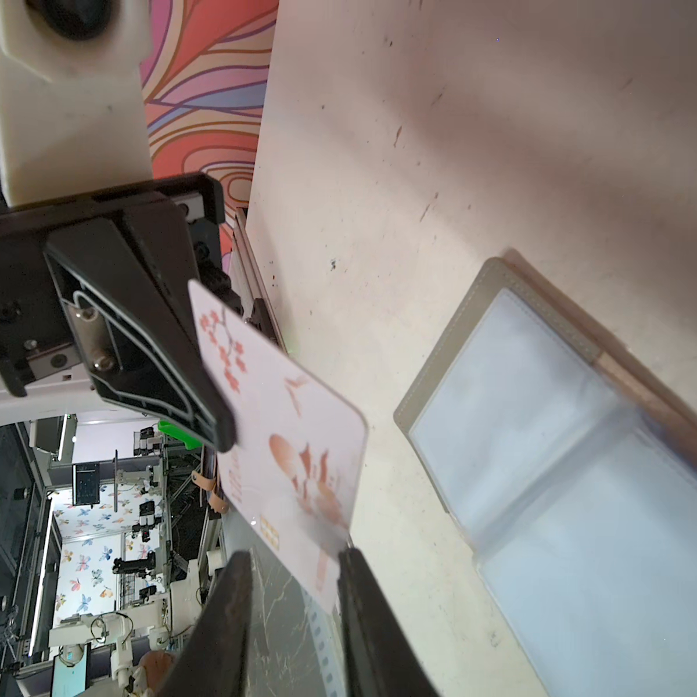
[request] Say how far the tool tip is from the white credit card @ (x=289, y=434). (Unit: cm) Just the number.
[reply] 3.3
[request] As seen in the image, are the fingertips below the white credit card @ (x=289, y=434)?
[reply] yes
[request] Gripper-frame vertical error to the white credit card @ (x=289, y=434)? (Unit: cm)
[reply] 3.2 up
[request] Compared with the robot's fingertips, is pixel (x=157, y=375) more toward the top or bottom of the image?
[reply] top
